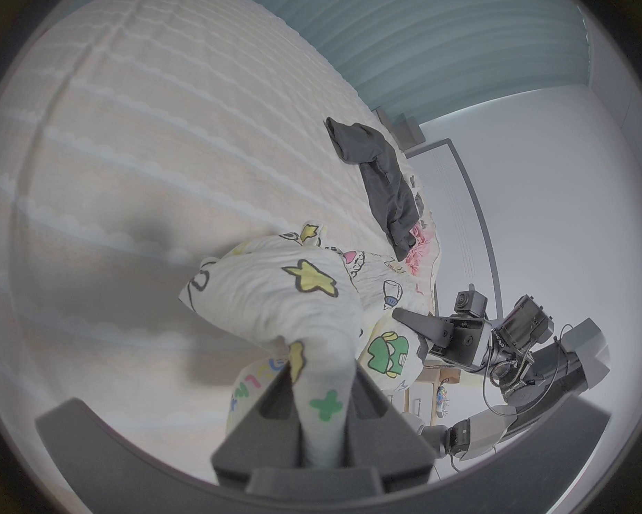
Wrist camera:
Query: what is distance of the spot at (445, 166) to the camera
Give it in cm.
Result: 114.5 cm.
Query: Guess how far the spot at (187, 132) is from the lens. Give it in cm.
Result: 15.6 cm.
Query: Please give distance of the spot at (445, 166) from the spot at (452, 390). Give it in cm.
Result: 163.7 cm.
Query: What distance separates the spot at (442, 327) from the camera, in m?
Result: 0.163 m.
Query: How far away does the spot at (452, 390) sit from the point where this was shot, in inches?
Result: 32.9 in.
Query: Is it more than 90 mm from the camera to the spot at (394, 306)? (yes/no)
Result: Yes.
